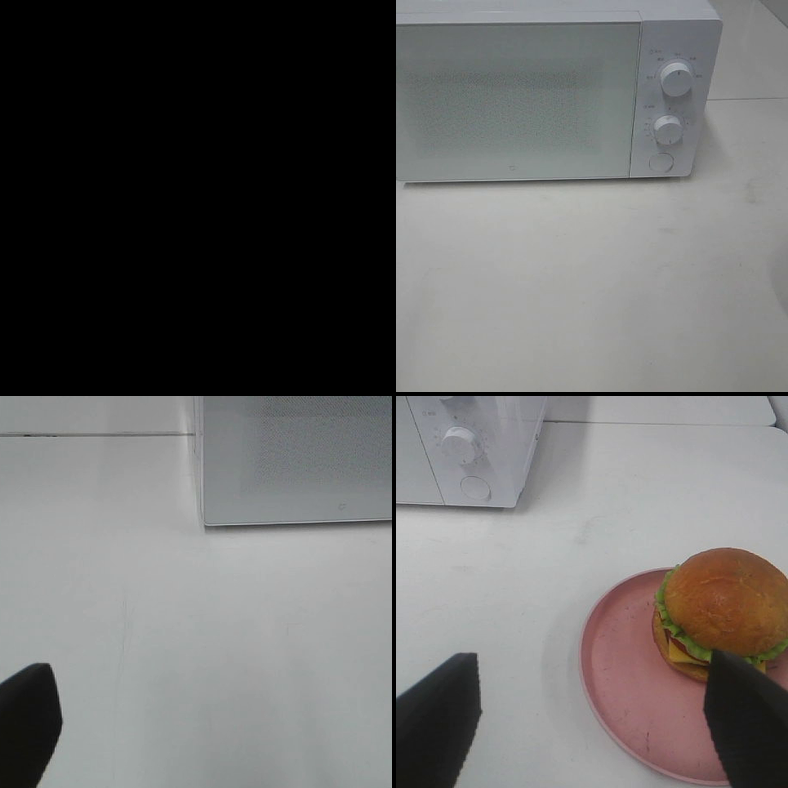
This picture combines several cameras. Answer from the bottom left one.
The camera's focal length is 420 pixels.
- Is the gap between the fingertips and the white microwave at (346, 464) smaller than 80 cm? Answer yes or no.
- Yes.
